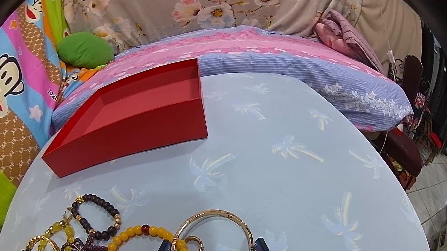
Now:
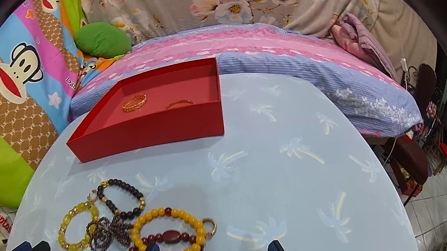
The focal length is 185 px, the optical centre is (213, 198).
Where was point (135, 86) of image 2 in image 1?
[115, 94]
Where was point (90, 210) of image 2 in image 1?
[65, 230]
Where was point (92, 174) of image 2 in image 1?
[68, 189]
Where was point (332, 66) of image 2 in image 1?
[319, 61]
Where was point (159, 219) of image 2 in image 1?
[136, 239]
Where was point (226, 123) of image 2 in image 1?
[210, 125]
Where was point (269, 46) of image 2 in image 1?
[253, 46]
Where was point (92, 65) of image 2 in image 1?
[74, 76]
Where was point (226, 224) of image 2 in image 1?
[213, 242]
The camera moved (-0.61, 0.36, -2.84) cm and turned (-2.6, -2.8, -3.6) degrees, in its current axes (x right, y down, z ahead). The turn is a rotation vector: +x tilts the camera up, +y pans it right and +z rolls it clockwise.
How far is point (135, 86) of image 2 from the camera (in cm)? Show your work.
Same point in image 1: (115, 94)
Lens distortion: too large to triangulate
Estimated depth ≈ 35.5 cm
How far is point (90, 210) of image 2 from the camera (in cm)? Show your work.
Same point in image 1: (65, 230)
Lens distortion: too large to triangulate
Estimated depth ≈ 19.1 cm
